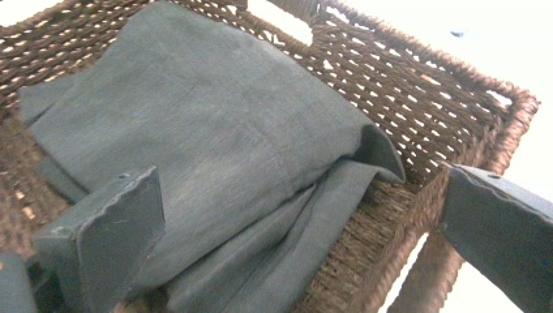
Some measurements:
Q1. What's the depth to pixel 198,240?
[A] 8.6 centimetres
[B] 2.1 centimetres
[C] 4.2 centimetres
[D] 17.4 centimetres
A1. [D]

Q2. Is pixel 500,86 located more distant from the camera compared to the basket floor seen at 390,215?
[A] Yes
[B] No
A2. [B]

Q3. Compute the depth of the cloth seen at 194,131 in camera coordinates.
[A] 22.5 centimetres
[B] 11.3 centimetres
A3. [A]

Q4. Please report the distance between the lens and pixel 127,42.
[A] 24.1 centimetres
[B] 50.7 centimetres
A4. [A]

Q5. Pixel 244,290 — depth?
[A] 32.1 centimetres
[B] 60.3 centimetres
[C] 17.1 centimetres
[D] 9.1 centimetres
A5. [C]

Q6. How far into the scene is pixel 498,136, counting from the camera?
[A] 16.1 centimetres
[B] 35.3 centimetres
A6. [A]

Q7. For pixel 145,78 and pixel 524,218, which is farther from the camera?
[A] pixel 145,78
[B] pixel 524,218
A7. [A]

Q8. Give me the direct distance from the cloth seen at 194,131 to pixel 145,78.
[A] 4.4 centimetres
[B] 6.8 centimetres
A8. [B]

